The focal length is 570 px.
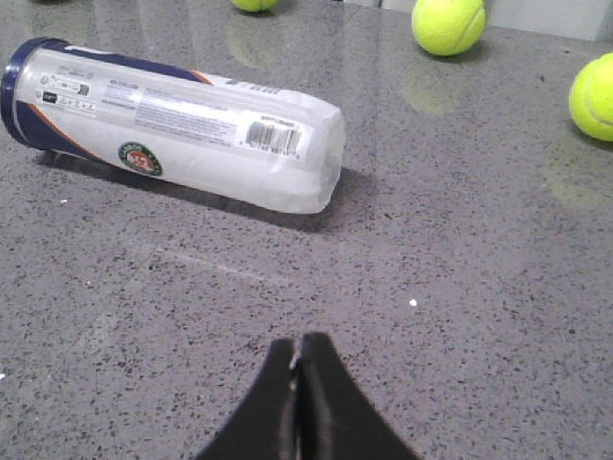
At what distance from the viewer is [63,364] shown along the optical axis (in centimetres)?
27.6

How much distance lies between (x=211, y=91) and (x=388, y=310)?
16.5cm

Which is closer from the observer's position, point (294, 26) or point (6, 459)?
point (6, 459)

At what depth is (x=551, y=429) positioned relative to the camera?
0.260m

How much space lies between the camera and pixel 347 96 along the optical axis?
488 millimetres

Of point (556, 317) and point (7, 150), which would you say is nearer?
point (556, 317)

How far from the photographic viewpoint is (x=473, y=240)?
13.91 inches

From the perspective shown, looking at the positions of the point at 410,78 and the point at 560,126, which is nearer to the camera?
the point at 560,126

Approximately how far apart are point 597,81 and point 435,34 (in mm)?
159

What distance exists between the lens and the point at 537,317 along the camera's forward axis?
30.9 centimetres

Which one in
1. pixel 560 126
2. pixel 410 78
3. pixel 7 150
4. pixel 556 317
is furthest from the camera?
pixel 410 78

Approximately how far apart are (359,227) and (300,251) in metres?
0.044

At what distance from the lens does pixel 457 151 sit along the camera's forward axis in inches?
16.89

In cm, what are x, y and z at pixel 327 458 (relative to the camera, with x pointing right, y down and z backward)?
(0.3, 2.9, -7.3)

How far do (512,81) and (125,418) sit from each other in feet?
1.420

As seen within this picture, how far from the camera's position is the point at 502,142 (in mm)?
440

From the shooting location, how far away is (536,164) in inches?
16.51

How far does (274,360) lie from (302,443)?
0.015 m

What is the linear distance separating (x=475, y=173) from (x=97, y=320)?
269mm

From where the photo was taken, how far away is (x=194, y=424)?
0.836ft

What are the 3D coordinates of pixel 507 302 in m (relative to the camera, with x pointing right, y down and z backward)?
(0.110, 0.040, -0.316)

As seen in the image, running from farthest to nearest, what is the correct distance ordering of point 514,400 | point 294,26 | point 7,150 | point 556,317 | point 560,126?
point 294,26 → point 560,126 → point 7,150 → point 556,317 → point 514,400

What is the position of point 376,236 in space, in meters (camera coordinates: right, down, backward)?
(0.043, 0.004, -0.354)
